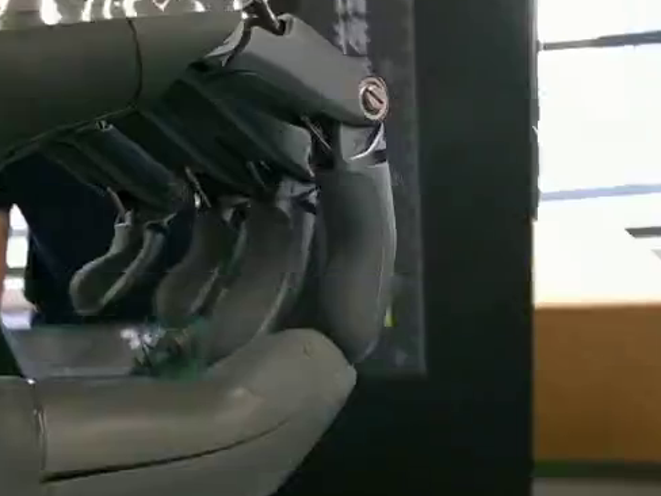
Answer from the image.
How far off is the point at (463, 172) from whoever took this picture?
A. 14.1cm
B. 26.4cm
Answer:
B
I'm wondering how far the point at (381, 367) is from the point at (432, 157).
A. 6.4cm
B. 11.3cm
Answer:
B
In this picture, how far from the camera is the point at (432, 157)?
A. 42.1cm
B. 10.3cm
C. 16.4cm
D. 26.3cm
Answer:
D
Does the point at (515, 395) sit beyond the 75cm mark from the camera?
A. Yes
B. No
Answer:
B
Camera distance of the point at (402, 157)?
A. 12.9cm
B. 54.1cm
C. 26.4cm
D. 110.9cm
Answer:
C
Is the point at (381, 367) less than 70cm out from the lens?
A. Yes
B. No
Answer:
A
